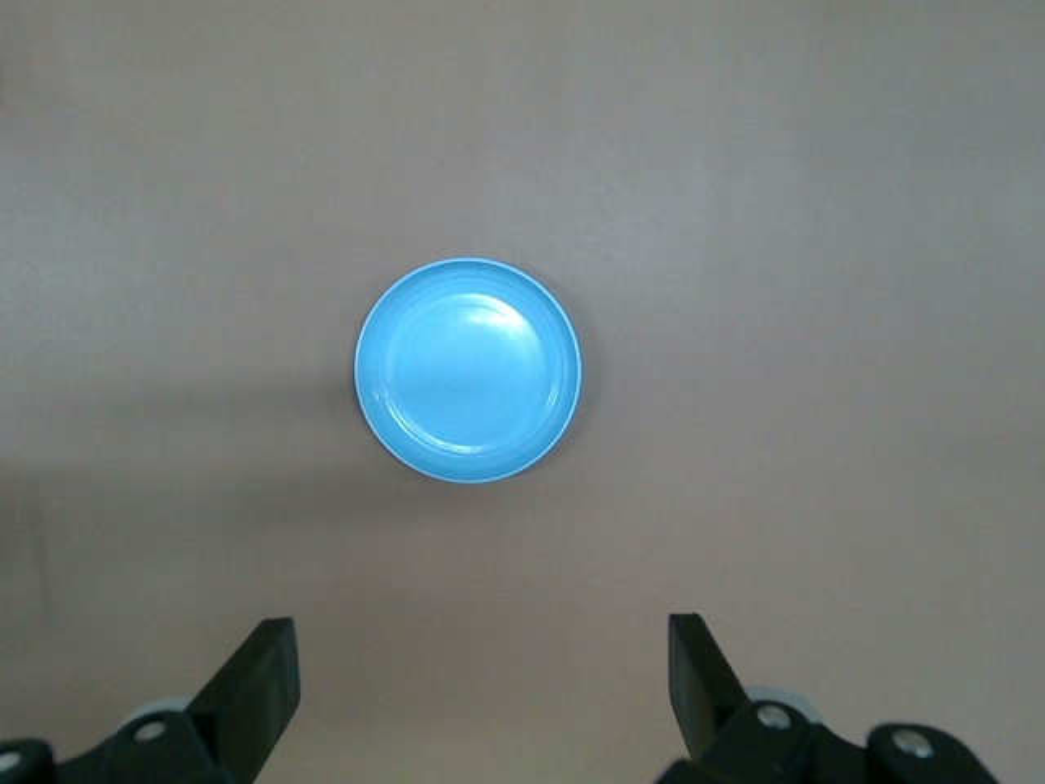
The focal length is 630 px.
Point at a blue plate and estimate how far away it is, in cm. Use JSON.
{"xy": [466, 351], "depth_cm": 56.6}
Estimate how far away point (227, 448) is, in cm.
58.0
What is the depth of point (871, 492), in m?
0.599
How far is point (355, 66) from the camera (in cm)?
53.5
